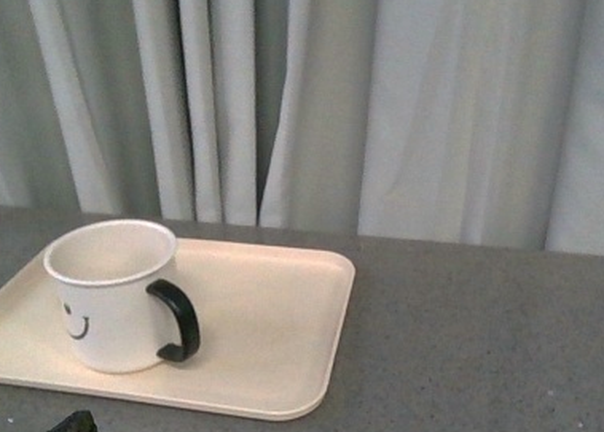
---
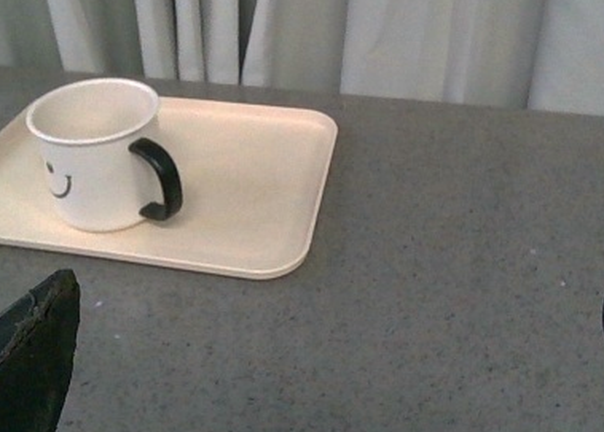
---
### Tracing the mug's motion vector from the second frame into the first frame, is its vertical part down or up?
Down.

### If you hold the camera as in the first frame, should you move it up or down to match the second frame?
Down.

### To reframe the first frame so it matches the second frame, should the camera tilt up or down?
Down.

